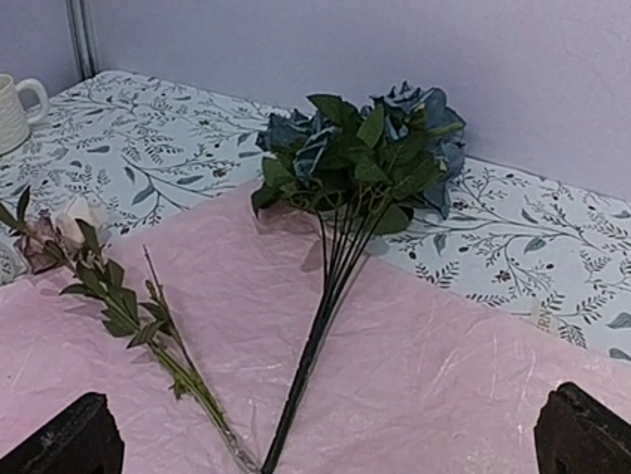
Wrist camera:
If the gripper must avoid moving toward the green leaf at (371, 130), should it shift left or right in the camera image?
Left
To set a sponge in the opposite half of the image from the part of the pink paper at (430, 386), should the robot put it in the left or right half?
Left
